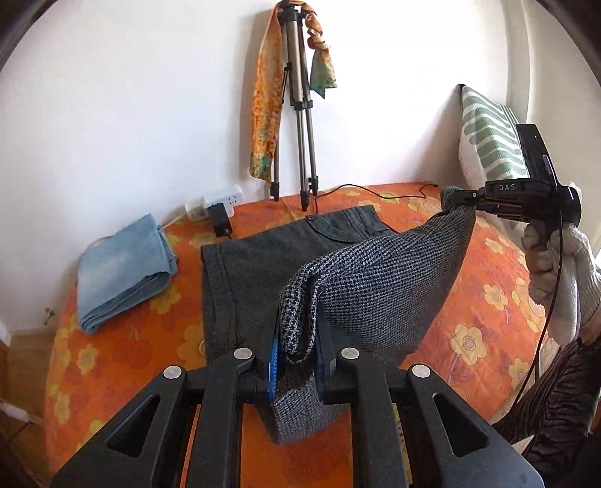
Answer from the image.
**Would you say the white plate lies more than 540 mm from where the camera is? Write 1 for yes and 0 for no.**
white plate not found

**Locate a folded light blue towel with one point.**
<120, 270>

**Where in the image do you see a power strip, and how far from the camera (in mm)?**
<216, 202>, 481 mm

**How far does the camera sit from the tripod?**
424 mm

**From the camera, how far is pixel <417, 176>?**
709 mm

